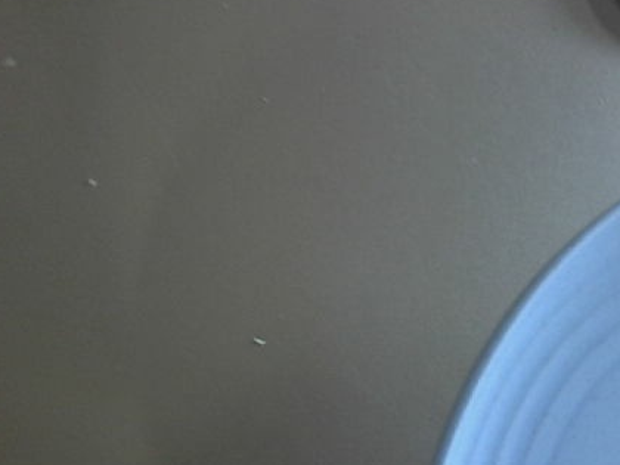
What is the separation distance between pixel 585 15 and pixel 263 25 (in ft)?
0.460

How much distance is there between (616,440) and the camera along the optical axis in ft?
0.540

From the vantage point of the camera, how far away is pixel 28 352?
218 millimetres

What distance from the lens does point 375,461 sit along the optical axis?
0.244m

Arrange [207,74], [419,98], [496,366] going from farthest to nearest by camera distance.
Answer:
[419,98]
[207,74]
[496,366]

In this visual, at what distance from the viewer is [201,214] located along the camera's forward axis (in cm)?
23.7

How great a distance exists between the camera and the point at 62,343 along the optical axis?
221 mm

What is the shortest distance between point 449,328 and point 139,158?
0.127m

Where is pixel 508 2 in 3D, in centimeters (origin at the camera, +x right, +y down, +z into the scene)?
(8.1, -9.4, 27.8)

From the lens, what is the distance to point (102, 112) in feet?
0.759

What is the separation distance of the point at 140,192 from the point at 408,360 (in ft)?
0.366

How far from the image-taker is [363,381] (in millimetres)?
246

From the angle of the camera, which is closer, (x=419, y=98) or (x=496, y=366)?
(x=496, y=366)

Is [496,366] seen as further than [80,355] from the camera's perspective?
No

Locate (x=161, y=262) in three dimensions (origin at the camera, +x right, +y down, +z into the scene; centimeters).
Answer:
(-4.9, 1.0, 23.2)

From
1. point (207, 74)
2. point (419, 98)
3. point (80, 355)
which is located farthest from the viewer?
point (419, 98)

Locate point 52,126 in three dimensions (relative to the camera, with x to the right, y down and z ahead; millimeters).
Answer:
(-81, -34, 226)

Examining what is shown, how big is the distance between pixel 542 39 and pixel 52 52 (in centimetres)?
18.7

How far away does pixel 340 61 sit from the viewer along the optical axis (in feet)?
0.843

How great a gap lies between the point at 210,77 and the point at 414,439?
149mm

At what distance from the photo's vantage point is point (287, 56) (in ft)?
0.825

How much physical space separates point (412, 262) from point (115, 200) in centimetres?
10.7

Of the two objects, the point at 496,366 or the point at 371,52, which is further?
the point at 371,52
